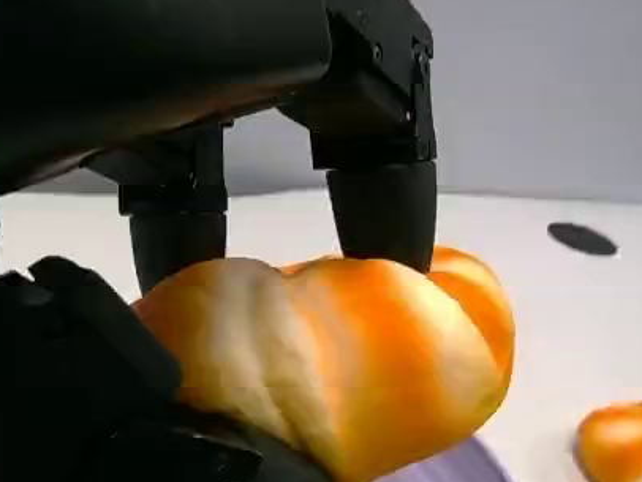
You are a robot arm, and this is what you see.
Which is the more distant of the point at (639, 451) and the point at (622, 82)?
The point at (622, 82).
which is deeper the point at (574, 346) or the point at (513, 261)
The point at (513, 261).
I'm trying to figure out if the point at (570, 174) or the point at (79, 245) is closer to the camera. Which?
The point at (79, 245).
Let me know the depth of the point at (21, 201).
Roughly 395 mm.
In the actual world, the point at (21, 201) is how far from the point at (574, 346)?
Roughly 342 mm.
